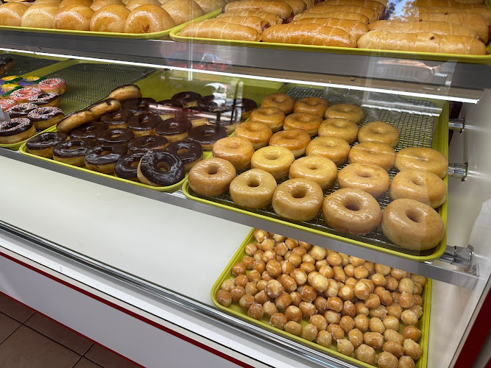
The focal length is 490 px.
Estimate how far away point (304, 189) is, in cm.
79.4
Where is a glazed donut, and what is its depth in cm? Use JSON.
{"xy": [412, 224], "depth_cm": 69.5}
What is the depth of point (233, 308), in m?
0.916
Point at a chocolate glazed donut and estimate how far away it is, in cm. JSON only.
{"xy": [156, 165], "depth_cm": 89.0}
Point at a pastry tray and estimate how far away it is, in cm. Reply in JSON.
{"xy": [410, 137], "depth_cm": 92.7}
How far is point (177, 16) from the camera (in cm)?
84.1
